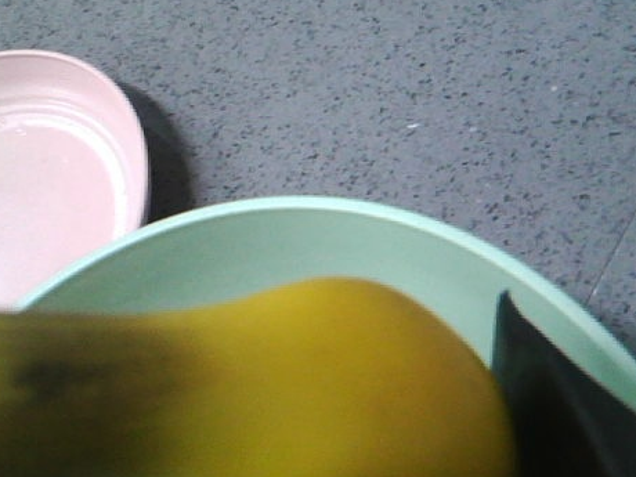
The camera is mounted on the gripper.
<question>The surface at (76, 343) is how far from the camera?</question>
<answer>6.6 centimeters</answer>
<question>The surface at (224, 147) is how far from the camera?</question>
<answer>29.9 centimeters</answer>
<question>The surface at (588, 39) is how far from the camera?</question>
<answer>27.2 centimeters</answer>
